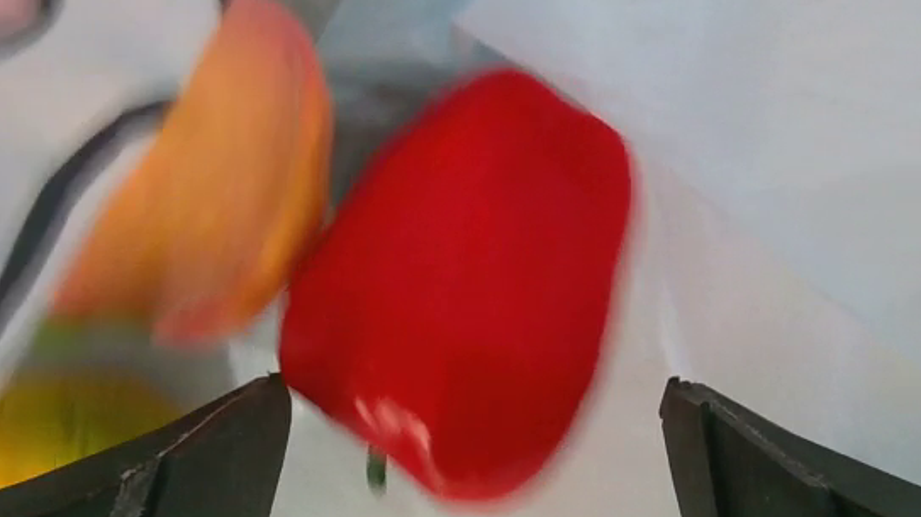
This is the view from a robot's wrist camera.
I want to know how far the red fruit at pixel (445,326) is from the camera.
A. 143 millimeters B. 77 millimeters
Answer:
A
